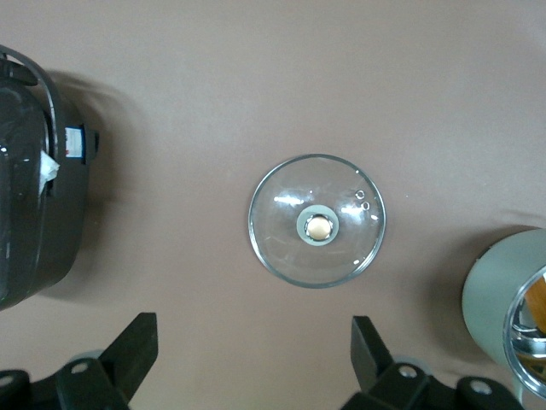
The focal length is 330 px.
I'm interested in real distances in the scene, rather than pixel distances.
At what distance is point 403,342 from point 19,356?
75.3 centimetres

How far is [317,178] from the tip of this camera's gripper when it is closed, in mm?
439

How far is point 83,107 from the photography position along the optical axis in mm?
584

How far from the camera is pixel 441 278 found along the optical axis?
592 millimetres

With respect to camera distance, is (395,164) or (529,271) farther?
(395,164)

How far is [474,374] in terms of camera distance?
24.02 inches

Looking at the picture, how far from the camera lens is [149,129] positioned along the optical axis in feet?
1.915

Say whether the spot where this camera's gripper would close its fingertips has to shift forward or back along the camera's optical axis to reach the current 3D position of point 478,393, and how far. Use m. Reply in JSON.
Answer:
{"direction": "back", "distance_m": 0.071}

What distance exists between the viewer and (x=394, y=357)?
0.616 metres

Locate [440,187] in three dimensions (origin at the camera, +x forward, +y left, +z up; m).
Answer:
(0.572, -0.287, 0.037)

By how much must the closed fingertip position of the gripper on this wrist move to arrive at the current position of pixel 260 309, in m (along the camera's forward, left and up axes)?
(0.454, 0.018, -0.126)

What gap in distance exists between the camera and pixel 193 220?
602 millimetres

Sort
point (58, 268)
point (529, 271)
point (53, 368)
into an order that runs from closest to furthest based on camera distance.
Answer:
point (529, 271)
point (58, 268)
point (53, 368)

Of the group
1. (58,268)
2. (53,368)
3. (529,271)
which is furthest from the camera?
(53,368)

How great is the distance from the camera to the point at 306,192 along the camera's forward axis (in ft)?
1.913

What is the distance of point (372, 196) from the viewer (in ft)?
1.894

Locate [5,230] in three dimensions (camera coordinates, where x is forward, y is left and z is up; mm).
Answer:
(433, 357, -28)

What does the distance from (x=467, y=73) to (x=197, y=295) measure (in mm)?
610

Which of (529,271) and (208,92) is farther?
(208,92)

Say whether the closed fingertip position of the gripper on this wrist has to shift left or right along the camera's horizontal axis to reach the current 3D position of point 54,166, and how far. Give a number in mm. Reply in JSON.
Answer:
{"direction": "left", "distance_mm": 296}

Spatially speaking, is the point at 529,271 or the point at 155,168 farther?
the point at 155,168

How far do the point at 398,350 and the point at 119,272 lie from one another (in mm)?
545

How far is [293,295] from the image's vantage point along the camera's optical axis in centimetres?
61.2

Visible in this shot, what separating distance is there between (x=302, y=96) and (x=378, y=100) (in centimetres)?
12.8

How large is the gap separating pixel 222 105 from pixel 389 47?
29.6 centimetres

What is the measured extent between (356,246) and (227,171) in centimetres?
26.6

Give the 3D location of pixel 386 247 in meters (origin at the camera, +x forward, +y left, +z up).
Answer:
(0.591, -0.197, -0.069)
